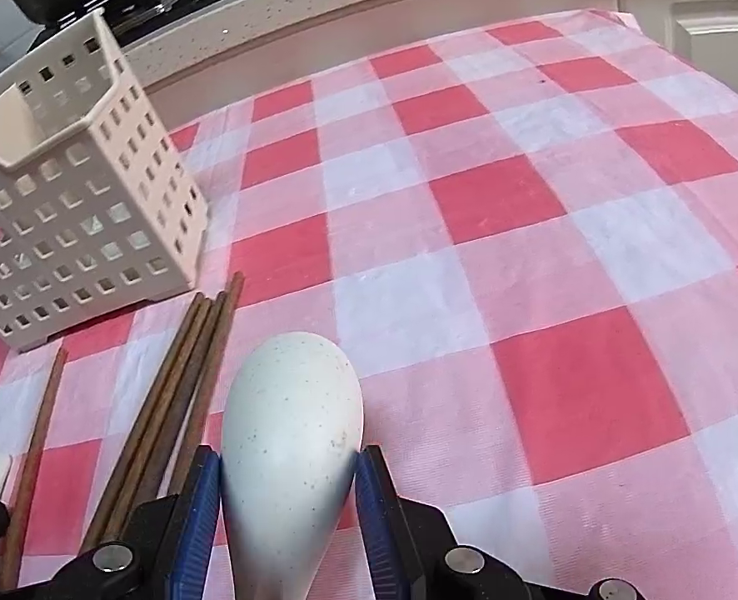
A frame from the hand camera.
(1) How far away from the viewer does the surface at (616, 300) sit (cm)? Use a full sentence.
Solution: The surface at (616, 300) is at a depth of 18.1 cm.
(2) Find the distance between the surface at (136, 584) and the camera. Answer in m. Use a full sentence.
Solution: Looking through the camera, the surface at (136, 584) is about 0.068 m away.
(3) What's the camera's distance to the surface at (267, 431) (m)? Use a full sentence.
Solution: From the lens, the surface at (267, 431) is about 0.111 m away.
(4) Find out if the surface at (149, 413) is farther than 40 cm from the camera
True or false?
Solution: False.
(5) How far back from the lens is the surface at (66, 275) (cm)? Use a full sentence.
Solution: The surface at (66, 275) lies at roughly 24.0 cm from the camera.
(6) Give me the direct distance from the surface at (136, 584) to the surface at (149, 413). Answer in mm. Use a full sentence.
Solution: A string stretched from the surface at (136, 584) to the surface at (149, 413) would measure 144 mm.
